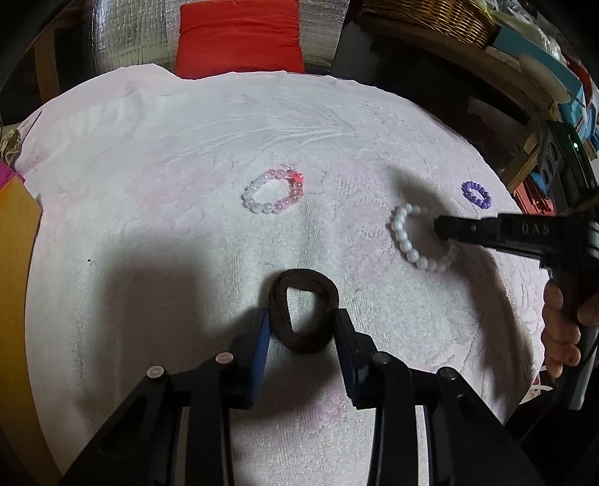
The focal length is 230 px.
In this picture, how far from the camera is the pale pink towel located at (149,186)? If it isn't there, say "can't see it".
164mm
